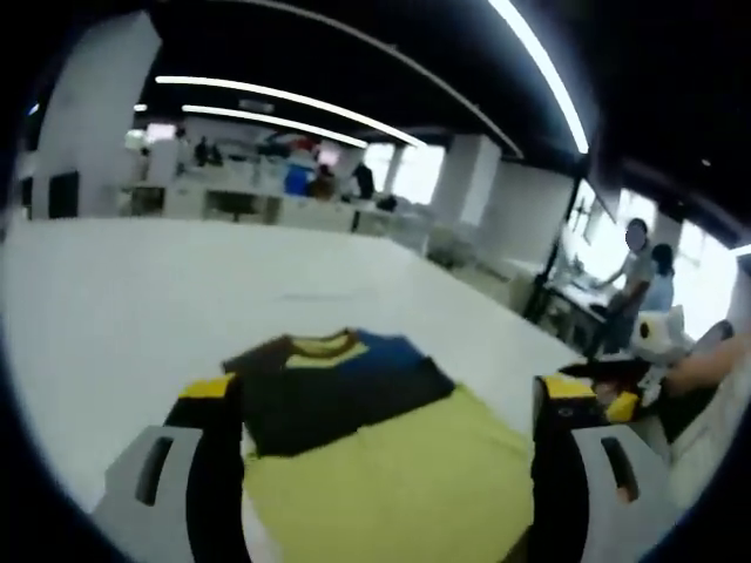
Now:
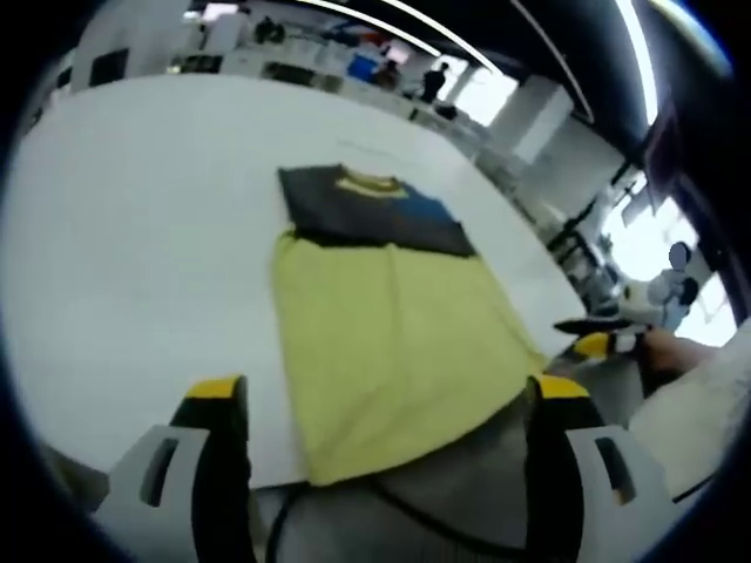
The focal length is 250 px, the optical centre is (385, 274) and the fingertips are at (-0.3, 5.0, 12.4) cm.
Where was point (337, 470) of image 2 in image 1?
out of view
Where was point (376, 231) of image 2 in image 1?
[341, 418]
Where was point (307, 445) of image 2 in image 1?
out of view
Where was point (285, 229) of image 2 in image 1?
[247, 449]
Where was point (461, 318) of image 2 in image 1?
[458, 472]
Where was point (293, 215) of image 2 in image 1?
[250, 429]
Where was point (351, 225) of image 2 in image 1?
[314, 422]
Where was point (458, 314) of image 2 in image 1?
[453, 470]
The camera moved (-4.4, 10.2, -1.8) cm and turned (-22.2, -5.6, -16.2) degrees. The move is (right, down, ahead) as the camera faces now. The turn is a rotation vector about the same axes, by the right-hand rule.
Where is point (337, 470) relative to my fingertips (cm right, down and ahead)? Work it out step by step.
Match in image 1: out of view, so can't triangulate
Depth by eye ~ 13.6 cm
Right of the camera ~ -3.5 cm
Down from the camera ~ 14.1 cm
Offset = (right, down, depth) - fingertips = (-3.5, 14.1, 13.6) - (-0.3, 5.0, 12.4) = (-3.2, 9.1, 1.2) cm
Between the fingers? no
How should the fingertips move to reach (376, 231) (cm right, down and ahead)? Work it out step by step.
Match in image 1: (341, 418)
Lens distortion: too large to triangulate
Depth by eye ~ 33.0 cm
Right of the camera = (x - centre x) * depth / focal length = (376 - 385) * 33.0 / 250 = -1.2 cm
Down from the camera = (y - centre y) * depth / focal length = (231 - 274) * 33.0 / 250 = -5.7 cm
Offset = (right, down, depth) - fingertips = (-1.2, -5.7, 33.0) - (-0.3, 5.0, 12.4) = (-0.9, -10.7, 20.6) cm
Between the fingers? no
